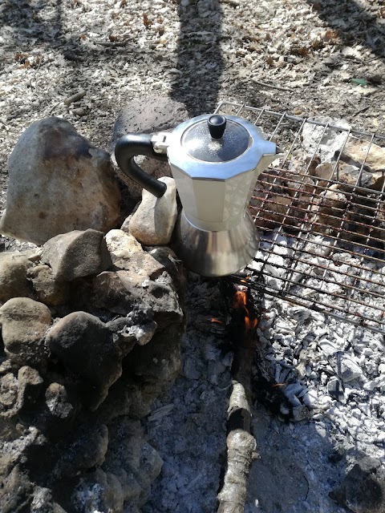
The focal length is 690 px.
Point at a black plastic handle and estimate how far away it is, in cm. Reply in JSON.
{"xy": [132, 167], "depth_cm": 81.6}
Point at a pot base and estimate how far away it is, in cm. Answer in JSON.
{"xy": [216, 247], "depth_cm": 83.0}
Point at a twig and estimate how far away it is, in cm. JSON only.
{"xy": [271, 86], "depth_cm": 138.5}
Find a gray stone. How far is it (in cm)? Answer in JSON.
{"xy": [147, 123], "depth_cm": 107.0}
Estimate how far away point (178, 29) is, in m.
1.562
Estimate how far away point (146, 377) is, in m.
0.797
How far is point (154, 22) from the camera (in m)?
1.577
